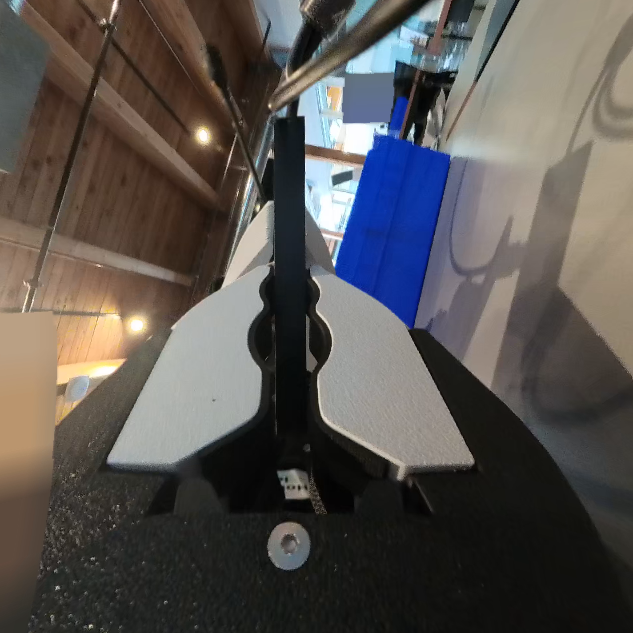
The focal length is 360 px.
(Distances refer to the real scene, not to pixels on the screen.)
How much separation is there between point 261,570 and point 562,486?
5.1 centimetres

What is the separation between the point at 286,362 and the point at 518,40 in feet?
1.050

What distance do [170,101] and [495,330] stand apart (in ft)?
15.843

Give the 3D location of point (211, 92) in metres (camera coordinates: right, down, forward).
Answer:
(-1.353, -2.882, 4.336)

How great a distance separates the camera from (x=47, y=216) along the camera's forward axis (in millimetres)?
2799

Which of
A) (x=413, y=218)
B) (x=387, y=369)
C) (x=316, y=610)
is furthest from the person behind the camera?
(x=413, y=218)

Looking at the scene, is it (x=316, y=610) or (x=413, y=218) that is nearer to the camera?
(x=316, y=610)

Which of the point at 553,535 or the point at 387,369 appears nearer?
the point at 553,535

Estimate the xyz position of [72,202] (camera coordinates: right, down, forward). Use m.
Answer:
(-2.200, -1.037, 2.996)

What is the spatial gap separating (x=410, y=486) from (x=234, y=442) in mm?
32

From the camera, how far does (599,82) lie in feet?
0.461

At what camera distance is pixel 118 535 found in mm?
49

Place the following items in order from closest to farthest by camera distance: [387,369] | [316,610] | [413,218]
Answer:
1. [316,610]
2. [387,369]
3. [413,218]

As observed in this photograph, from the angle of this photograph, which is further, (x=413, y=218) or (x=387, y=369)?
(x=413, y=218)

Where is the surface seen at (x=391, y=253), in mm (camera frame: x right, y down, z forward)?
(86, -76, 424)

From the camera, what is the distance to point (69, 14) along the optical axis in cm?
249.5

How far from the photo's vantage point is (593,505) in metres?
0.094

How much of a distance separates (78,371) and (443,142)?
12.547 feet

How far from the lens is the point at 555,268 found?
13.9cm

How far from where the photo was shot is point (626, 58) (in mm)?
127

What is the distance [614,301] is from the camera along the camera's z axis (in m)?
0.104

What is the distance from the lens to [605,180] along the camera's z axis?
4.77 inches

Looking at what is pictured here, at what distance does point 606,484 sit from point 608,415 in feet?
0.053
